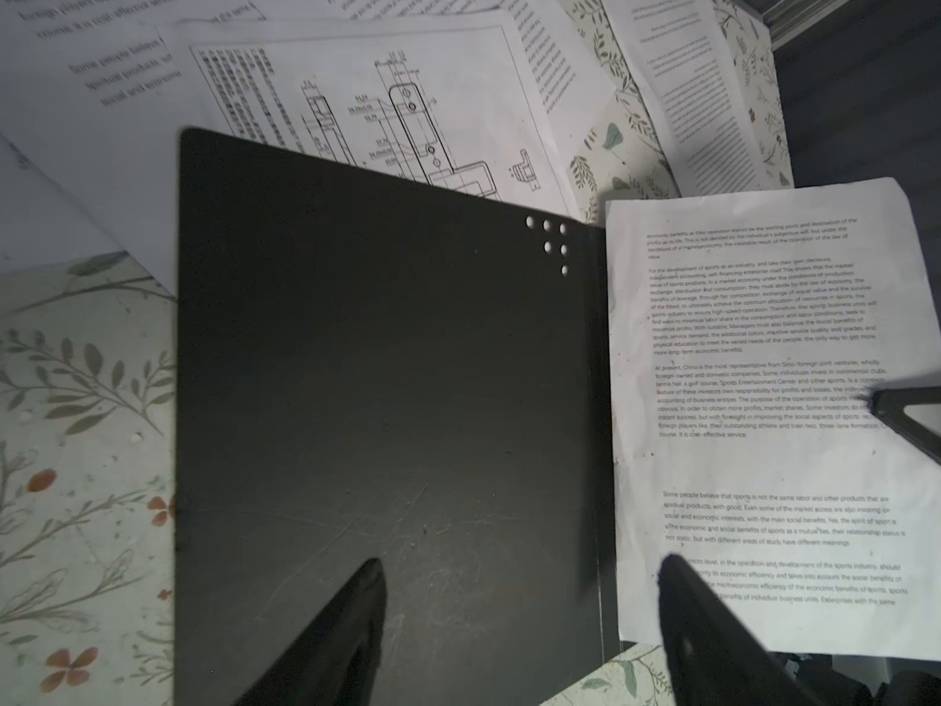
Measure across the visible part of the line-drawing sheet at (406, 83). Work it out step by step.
True span: about 21.4 cm
Edge pixels: (178, 33), (546, 115)
Span in the image = sqrt((546 - 178)^2 + (115 - 33)^2) = 377 px
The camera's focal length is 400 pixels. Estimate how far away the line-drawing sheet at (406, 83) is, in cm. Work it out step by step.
Depth = focal length * true span / span in the image = 400 * 21.4 / 377 = 22.7 cm
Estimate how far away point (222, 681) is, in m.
0.167
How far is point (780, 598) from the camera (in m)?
0.256
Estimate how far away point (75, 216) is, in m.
0.156
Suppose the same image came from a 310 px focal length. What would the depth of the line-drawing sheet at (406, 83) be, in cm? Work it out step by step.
Depth = focal length * true span / span in the image = 310 * 21.4 / 377 = 17.6 cm
